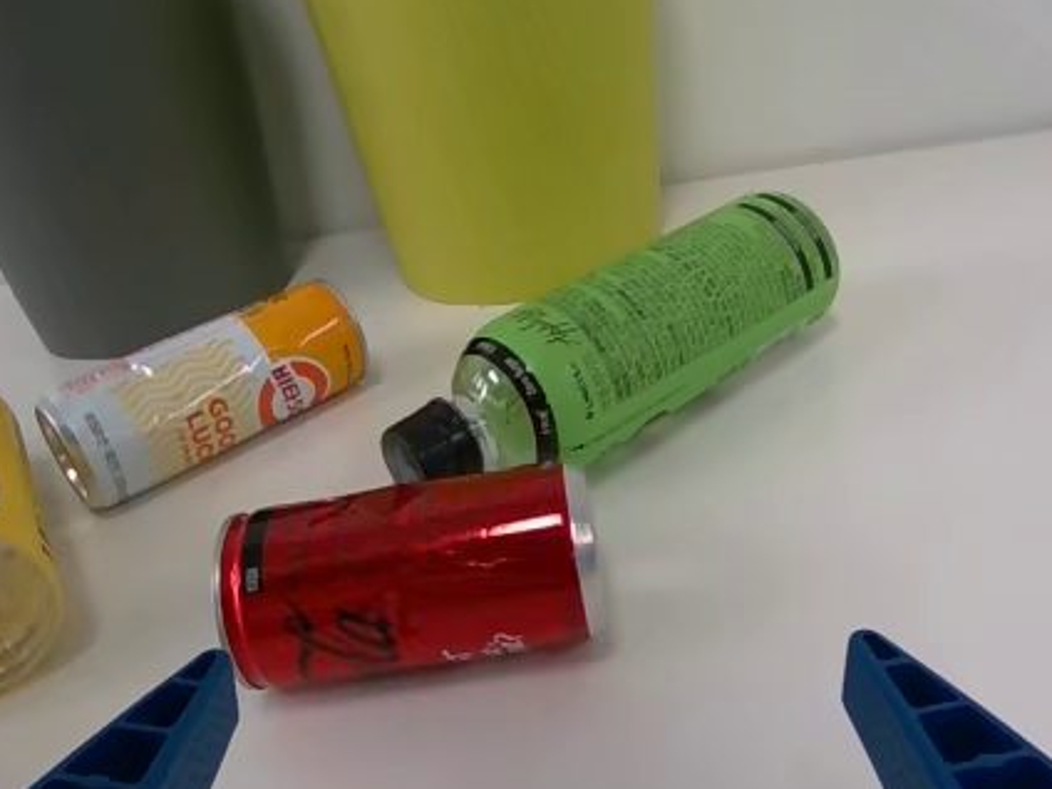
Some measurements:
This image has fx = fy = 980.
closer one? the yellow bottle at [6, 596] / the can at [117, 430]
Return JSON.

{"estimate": "yellow bottle"}

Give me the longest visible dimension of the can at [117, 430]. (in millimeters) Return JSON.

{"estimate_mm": 135}

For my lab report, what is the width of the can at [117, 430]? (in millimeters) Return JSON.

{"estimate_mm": 52}

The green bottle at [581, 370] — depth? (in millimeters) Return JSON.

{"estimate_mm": 334}

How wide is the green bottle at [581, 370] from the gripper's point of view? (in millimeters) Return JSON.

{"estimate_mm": 58}

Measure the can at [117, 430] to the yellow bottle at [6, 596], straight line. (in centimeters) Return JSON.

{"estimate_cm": 9.6}

